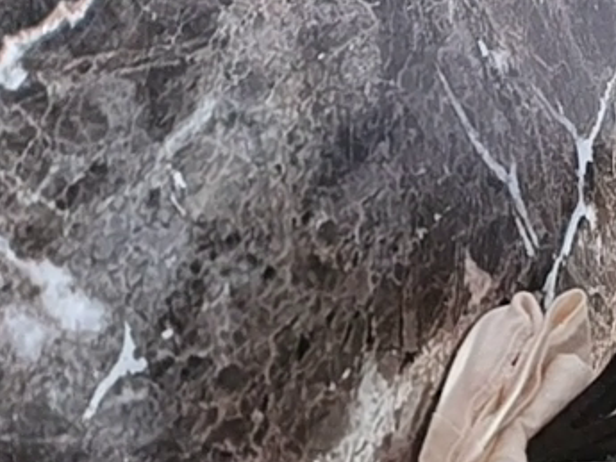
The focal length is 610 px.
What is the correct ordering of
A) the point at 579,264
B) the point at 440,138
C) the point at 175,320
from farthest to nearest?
1. the point at 579,264
2. the point at 440,138
3. the point at 175,320

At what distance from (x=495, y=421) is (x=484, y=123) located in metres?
0.091

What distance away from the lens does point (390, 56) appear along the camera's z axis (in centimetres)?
15.8

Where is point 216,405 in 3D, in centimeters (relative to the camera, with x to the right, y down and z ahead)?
(-1.7, 3.3, 11.1)

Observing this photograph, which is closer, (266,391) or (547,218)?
(266,391)

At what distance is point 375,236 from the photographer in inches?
5.73

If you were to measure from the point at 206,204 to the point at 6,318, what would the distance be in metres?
0.044

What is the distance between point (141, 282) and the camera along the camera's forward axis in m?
0.105

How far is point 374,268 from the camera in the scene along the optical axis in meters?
0.143

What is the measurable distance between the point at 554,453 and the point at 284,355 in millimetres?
73

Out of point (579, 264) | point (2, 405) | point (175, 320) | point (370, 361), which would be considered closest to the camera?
point (2, 405)

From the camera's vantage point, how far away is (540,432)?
0.478 ft

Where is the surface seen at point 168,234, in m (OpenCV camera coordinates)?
(-0.025, 0.001, 0.110)

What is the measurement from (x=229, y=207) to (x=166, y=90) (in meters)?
0.026

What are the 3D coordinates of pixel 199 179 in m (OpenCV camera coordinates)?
(-0.021, -0.010, 0.116)

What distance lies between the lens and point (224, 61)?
123 millimetres

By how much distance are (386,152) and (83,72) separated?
0.256 feet

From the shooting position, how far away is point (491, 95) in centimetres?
19.1

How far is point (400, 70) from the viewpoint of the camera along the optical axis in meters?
0.160

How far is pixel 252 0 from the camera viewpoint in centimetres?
13.0

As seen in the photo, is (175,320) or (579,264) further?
(579,264)
